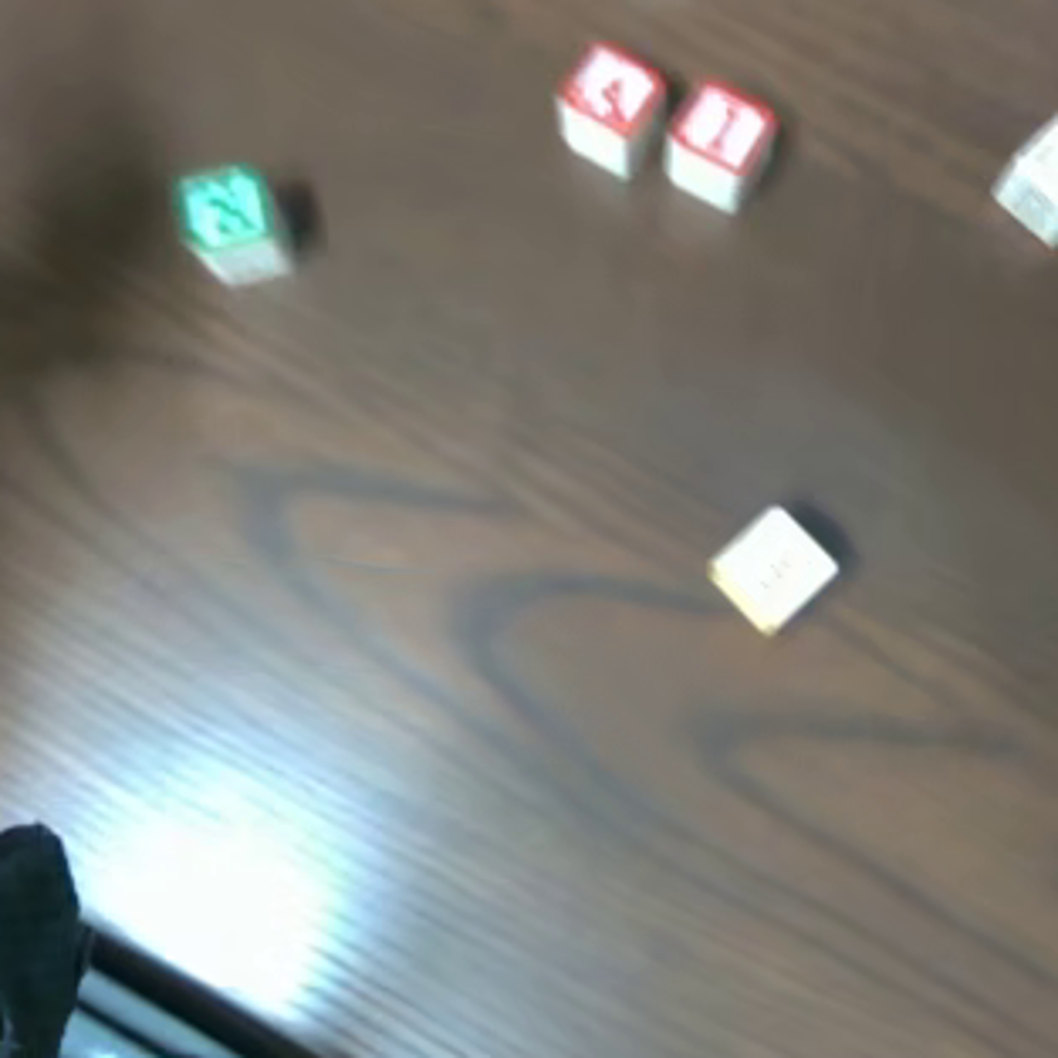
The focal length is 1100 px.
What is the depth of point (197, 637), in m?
0.409
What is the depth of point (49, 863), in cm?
9.2
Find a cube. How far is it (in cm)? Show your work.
Location: (721, 136)
Opposite edges: (694, 191), (746, 96)
Size in the image = sqrt((746 - 694)^2 + (191 - 96)^2) = 108 px
Actual size ≈ 3.9 cm
Depth = focal length * actual size / size in the image = 1100 * 3.9 / 108 = 39.7 cm
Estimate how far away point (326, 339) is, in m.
0.433
